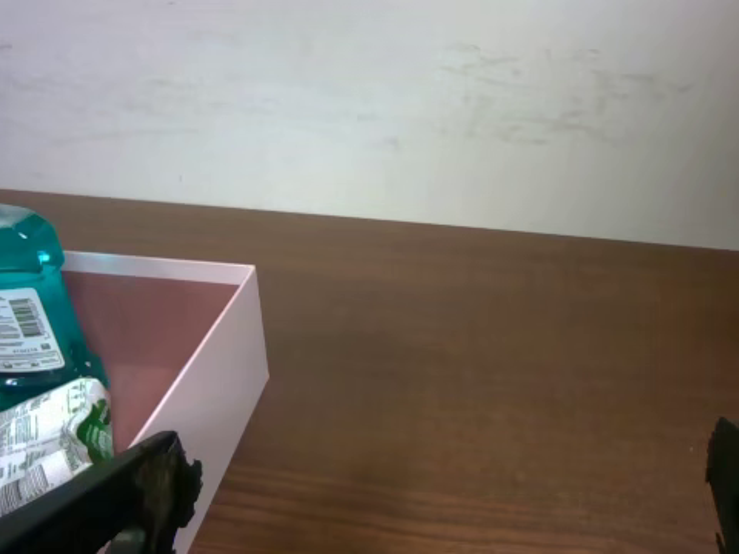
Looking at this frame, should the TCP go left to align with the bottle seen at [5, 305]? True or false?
true
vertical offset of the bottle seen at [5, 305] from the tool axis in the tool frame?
56 millimeters down
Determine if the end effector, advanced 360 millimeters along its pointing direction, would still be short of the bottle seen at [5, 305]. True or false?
false
